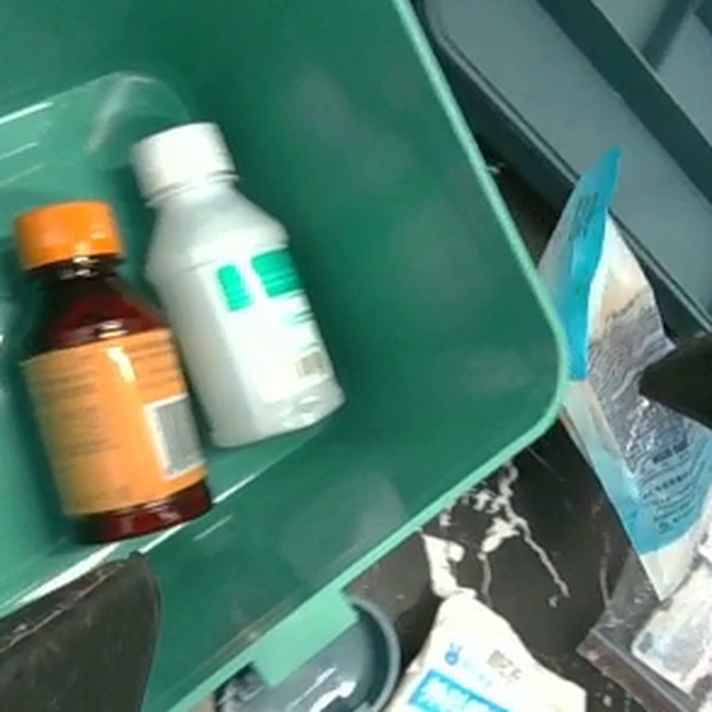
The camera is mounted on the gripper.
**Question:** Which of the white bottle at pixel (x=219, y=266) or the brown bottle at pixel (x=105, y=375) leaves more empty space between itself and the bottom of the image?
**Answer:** the white bottle

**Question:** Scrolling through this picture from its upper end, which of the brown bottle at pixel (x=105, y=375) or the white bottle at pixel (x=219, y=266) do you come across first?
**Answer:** the white bottle

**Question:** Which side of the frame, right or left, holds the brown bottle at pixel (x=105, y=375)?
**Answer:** left

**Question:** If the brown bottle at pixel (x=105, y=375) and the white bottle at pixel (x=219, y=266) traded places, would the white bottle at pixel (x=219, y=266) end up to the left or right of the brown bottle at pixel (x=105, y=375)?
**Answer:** left

